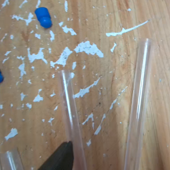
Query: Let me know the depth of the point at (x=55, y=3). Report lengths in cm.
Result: 20 centimetres
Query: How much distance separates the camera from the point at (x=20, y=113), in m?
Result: 0.22 metres
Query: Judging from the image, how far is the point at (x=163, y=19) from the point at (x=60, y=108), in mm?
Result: 149 millimetres
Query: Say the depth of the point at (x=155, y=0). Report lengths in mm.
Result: 139 millimetres
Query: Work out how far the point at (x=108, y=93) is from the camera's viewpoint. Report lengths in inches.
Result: 6 inches
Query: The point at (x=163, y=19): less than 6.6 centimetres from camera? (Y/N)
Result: N
